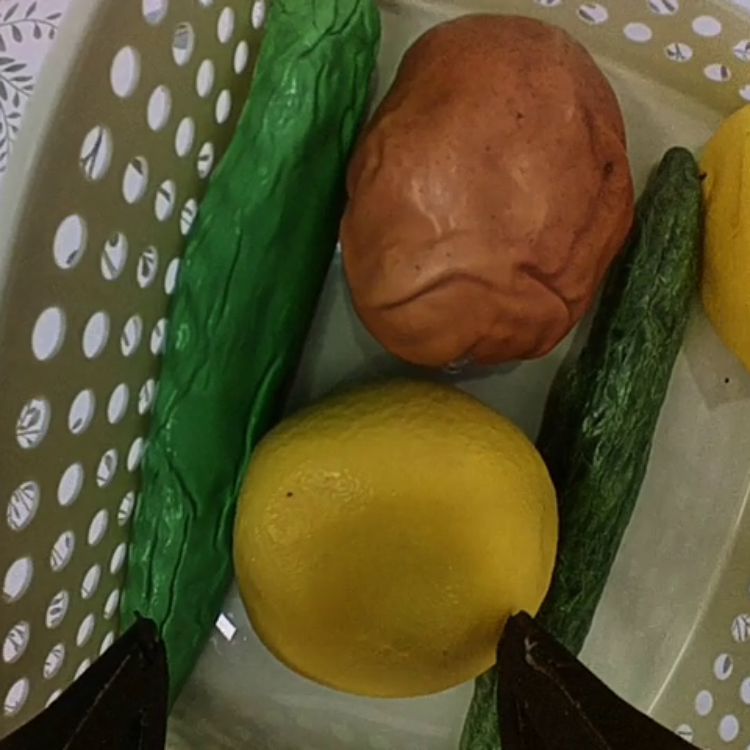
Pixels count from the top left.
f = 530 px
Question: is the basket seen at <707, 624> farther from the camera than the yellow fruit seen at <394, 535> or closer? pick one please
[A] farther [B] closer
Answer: A

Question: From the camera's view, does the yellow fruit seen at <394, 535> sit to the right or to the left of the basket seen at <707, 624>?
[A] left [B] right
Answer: A

